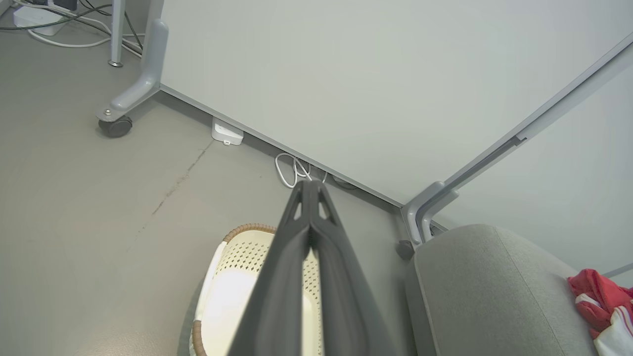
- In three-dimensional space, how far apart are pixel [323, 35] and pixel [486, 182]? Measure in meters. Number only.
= 0.73
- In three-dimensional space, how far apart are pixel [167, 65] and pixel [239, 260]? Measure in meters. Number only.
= 0.54
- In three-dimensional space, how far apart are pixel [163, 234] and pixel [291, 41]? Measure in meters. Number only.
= 0.52
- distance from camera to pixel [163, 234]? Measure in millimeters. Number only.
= 493
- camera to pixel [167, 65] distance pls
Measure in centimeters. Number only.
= 63
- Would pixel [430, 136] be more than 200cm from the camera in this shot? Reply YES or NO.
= NO.
